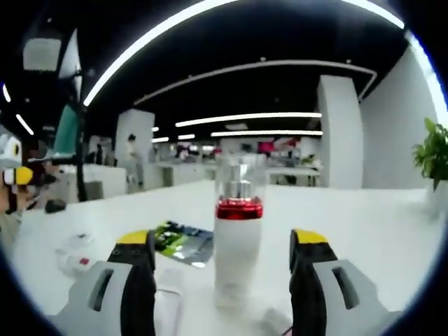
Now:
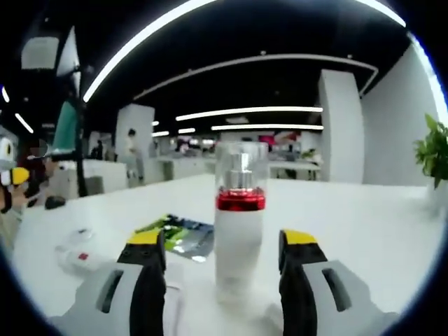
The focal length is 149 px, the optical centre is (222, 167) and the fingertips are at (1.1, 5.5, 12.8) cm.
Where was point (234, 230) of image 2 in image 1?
[233, 238]
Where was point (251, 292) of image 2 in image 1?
[250, 298]
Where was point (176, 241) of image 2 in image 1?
[176, 248]
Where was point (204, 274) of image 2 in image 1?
[204, 279]
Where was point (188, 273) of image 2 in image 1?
[188, 278]
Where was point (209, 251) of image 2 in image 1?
[209, 257]
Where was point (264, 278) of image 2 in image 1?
[263, 283]
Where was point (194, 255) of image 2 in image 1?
[194, 261]
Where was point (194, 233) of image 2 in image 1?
[194, 239]
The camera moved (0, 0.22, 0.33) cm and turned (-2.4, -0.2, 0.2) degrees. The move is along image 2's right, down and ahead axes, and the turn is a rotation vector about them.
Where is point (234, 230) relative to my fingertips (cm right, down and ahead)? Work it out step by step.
Same point in image 1: (233, 238)
Lens distortion: small
With the camera's turn undone = (233, 238) rotated by (2.4, 0.2, -0.2) degrees = (234, 230)
Shift in x = 234 − 234 = 0 px, too small to triangulate
Depth ≈ 11.7 cm
Right of the camera ≈ 1.0 cm
Down from the camera ≈ 5.4 cm
Offset = (right, down, depth) − fingertips = (1.0, 5.4, 11.7) − (1.1, 5.5, 12.8) = (-0.1, -0.1, -1.1) cm
Would closing now pinch that exact spot? yes
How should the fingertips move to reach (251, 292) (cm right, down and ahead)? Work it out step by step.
Same point in image 1: (250, 298)
Lens distortion: too large to triangulate
Depth ≈ 13.8 cm
Right of the camera ≈ 3.7 cm
Down from the camera ≈ 16.3 cm
Offset = (right, down, depth) − fingertips = (3.7, 16.3, 13.8) − (1.1, 5.5, 12.8) = (2.6, 10.8, 1.0) cm
Would closing now pinch that exact spot? no
